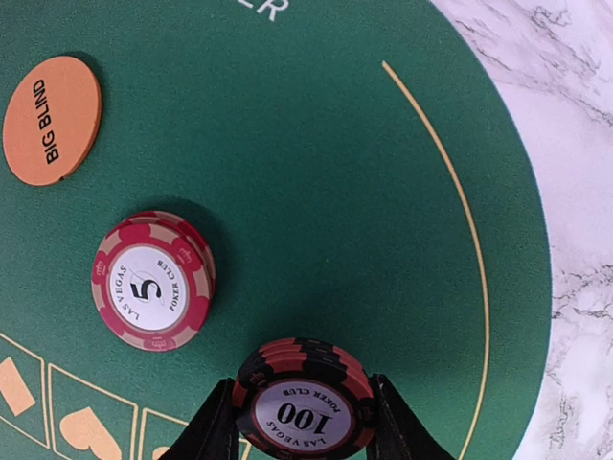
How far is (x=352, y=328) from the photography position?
10.4 cm

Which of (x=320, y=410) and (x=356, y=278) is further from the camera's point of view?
(x=356, y=278)

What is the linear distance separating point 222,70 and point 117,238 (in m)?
0.062

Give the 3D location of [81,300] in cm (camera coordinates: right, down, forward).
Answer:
(-7.8, 2.6, 9.9)

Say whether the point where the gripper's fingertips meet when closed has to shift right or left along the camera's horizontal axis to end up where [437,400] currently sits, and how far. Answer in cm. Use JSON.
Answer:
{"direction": "right", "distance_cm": 5.2}

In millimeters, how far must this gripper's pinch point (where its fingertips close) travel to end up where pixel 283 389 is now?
21

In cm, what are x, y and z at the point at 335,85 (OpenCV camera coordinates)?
(1.2, -4.5, 9.9)

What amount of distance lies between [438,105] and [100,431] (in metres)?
0.182

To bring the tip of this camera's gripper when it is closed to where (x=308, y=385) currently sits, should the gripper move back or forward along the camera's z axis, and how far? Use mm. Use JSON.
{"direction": "back", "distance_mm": 19}

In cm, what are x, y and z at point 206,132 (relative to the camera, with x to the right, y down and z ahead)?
(-2.9, -3.0, 9.8)

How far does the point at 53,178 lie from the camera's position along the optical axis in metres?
0.093

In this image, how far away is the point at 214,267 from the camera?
0.322 feet

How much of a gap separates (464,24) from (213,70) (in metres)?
0.097

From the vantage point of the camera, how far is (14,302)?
0.097 meters

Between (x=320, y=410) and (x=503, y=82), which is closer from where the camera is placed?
(x=320, y=410)

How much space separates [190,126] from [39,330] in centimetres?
10.0

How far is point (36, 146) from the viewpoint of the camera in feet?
0.302

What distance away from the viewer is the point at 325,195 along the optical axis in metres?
0.101

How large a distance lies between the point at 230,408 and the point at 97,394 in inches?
2.52

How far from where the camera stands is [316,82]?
0.323 ft

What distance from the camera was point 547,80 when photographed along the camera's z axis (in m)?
0.105

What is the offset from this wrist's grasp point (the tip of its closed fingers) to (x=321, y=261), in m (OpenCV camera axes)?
(0.006, -0.041, 0.008)

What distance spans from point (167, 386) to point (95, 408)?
39mm

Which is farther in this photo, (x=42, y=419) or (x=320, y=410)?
(x=42, y=419)

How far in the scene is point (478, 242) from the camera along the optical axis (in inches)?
4.11
